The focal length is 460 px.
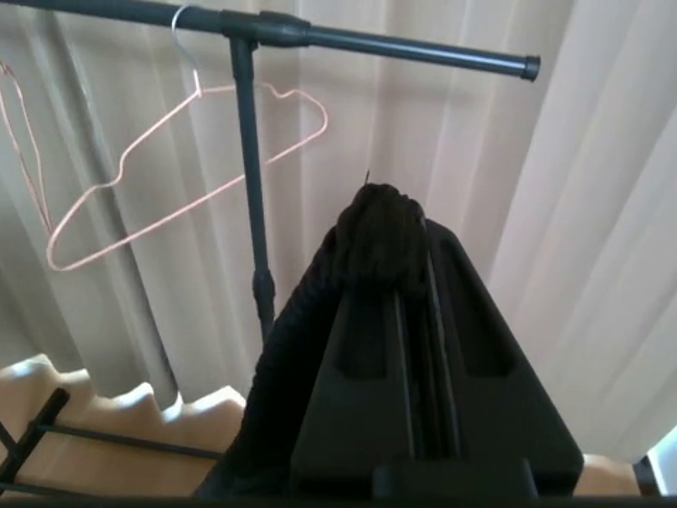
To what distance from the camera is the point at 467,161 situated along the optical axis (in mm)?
812

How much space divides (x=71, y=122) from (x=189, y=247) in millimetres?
348

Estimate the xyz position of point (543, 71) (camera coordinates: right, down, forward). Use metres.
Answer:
(0.316, -0.282, 0.681)

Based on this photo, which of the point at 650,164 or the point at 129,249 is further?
the point at 129,249

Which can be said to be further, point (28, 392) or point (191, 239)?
point (28, 392)

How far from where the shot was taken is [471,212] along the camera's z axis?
2.887ft

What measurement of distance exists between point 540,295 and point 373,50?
71.8 centimetres

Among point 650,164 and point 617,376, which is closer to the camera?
point 650,164

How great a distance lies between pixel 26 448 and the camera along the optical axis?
1.35 meters

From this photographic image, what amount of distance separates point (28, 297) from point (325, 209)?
90.2cm

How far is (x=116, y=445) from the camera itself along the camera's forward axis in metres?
1.39

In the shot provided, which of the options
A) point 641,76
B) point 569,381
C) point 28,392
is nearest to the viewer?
point 641,76

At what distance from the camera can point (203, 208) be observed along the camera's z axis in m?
0.99

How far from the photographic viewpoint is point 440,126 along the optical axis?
77.8 centimetres

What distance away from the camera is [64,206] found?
42.13 inches

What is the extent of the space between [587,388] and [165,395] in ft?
4.00

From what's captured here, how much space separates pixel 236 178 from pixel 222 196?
0.05m

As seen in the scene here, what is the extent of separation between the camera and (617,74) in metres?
0.66

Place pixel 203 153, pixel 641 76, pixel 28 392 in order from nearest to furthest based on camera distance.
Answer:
pixel 641 76, pixel 203 153, pixel 28 392

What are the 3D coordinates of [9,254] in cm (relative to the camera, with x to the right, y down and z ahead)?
(-81.8, 0.2, 119.3)

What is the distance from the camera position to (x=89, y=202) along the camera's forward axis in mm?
1068

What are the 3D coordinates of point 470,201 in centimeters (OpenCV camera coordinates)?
(25.5, -10.2, 86.8)

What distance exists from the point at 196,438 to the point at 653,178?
53.44 inches
